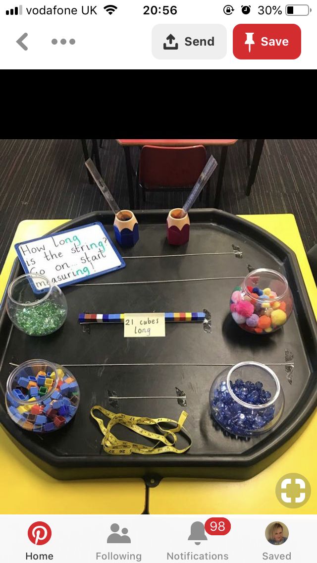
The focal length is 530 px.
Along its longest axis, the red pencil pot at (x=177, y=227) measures 13 cm.
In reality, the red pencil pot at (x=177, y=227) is 8 cm wide.
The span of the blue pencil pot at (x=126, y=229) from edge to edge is 8 cm.
